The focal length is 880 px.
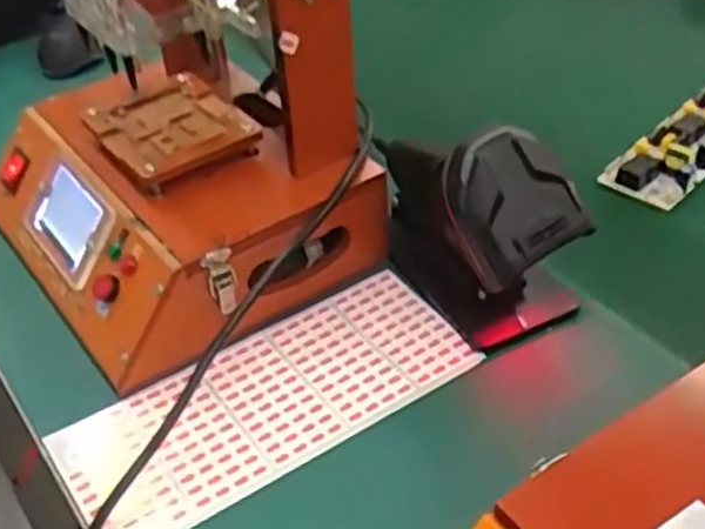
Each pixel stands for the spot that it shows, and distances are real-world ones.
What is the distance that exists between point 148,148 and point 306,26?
14.0 centimetres

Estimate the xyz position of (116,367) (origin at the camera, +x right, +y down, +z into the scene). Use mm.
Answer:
(-145, 63, 535)

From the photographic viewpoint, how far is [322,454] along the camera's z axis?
1.642 feet

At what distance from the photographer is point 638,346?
57.8 cm

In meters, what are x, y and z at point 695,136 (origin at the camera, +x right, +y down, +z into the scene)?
(0.278, -0.103, 0.728)

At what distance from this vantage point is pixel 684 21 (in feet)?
3.814

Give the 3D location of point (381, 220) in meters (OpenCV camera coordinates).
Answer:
(0.019, -0.030, 0.601)

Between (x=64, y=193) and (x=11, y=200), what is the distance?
80 mm

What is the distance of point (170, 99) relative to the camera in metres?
0.640

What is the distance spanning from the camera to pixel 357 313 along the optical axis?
23.15 inches

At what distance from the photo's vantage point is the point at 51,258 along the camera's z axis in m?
0.619

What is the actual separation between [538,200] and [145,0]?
262 millimetres

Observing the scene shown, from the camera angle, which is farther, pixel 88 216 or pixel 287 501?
pixel 88 216

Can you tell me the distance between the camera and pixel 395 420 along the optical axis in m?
0.520

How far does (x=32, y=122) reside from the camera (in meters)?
0.657

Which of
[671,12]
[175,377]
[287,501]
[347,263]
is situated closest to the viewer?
[287,501]

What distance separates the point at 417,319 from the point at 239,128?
17.2 cm

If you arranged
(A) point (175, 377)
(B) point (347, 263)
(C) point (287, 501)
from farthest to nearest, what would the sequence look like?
(B) point (347, 263)
(A) point (175, 377)
(C) point (287, 501)

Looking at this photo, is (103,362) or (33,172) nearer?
(103,362)

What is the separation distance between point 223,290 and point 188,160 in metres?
0.095

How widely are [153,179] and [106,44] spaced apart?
8.6cm

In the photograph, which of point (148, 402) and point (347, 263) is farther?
point (347, 263)

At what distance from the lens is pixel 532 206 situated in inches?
19.99
